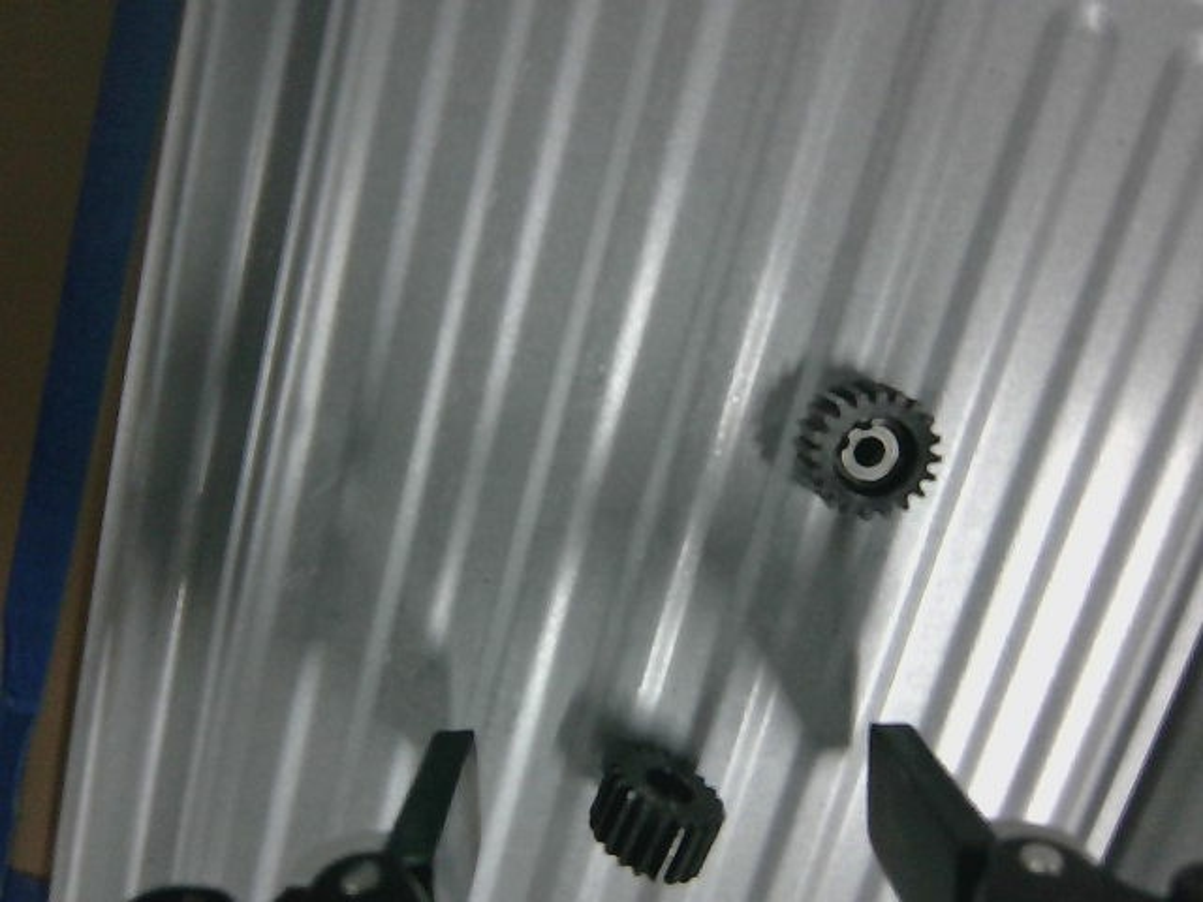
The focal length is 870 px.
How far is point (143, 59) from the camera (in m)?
0.14
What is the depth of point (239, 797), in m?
0.16
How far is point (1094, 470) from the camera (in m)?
0.15
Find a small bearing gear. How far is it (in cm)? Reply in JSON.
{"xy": [867, 440], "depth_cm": 14.2}
